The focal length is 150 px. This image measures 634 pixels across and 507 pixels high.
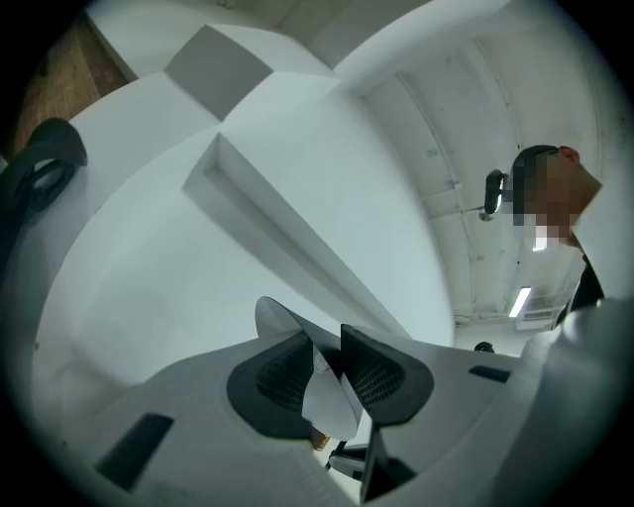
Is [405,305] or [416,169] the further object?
[416,169]

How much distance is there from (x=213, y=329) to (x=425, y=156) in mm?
1915

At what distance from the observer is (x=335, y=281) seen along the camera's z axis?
0.71m

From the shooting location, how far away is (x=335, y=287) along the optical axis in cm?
71.5

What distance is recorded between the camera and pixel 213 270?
40.7 cm

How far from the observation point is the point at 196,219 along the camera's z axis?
0.39 meters

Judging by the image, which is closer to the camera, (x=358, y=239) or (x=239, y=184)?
(x=239, y=184)

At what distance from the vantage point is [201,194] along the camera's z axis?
1.317 feet

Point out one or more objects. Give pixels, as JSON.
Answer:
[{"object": "shade", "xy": [322, 402]}]

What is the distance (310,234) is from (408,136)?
4.722 ft

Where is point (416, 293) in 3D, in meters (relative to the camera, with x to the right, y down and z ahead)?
(0.710, 0.301, 0.976)

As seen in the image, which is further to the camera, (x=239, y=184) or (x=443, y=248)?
(x=443, y=248)

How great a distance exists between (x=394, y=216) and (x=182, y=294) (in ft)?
3.56

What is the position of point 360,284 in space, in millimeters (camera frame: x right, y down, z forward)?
(168, 135, 615)

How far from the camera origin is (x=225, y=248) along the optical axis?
43.9 centimetres

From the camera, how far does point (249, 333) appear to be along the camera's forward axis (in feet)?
1.45

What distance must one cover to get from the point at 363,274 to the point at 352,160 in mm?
553

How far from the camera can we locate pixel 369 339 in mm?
83
